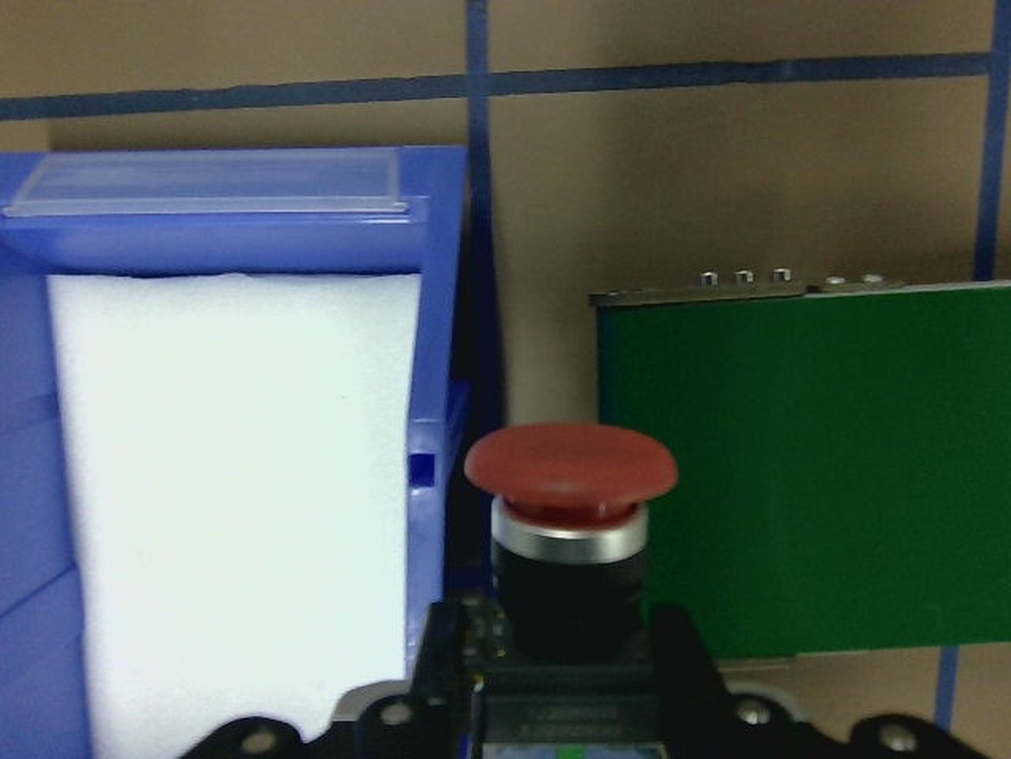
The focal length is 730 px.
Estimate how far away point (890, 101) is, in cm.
33.7
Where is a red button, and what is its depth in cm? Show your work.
Pixel: (559, 473)
Edge pixels: (466, 475), (676, 475)
Size in the image = 676 − 466 = 210 px
Physical size ≈ 3.8 cm
Depth = focal length × physical size ÷ size in the image = 730 × 3.8 ÷ 210 = 13.2 cm
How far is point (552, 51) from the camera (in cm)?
33.4
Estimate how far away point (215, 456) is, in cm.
33.7
